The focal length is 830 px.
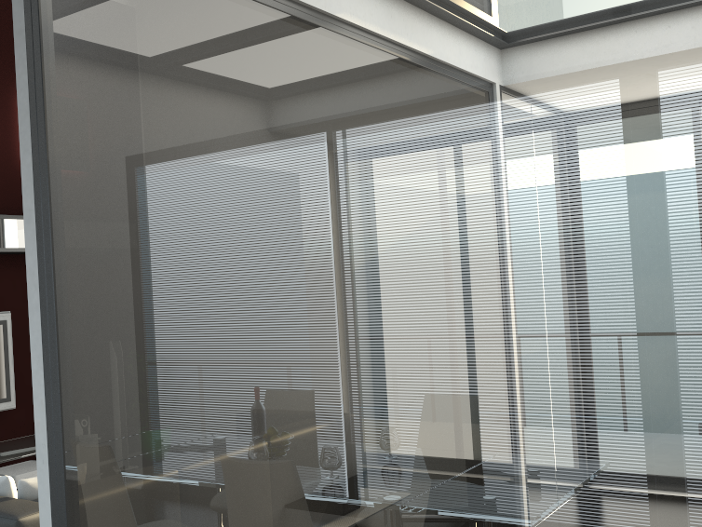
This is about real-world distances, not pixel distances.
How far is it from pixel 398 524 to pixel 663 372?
1.90 ft

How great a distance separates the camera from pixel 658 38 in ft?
4.36

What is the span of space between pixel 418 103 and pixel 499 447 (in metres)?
0.65

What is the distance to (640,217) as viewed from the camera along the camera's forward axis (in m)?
1.35

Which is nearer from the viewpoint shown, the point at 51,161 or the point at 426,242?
the point at 426,242

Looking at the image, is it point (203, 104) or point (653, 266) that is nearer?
point (653, 266)

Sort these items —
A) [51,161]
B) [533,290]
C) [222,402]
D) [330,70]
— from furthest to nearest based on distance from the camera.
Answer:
[51,161], [222,402], [330,70], [533,290]

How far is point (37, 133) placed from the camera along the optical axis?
2.15m

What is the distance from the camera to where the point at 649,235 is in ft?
4.40

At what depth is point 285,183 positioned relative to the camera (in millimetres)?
1724

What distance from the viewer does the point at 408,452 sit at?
5.18 ft

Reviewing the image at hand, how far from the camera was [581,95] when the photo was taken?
1395 millimetres

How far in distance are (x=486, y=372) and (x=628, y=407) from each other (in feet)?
0.81

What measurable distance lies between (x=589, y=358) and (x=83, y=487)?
1.35 metres

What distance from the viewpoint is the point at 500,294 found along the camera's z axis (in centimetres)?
147

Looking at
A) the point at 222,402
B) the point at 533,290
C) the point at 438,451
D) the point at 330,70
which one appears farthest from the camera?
the point at 222,402

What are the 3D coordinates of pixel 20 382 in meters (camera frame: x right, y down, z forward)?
(-2.83, 1.02, 6.95)

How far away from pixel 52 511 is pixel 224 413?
68cm

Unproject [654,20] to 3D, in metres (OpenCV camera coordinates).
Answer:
(0.48, -0.38, 1.33)

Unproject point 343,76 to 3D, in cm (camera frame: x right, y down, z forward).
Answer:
(-2, -37, 164)

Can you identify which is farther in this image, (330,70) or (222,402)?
(222,402)

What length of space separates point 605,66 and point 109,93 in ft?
3.93

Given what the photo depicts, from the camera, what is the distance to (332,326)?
5.47 ft
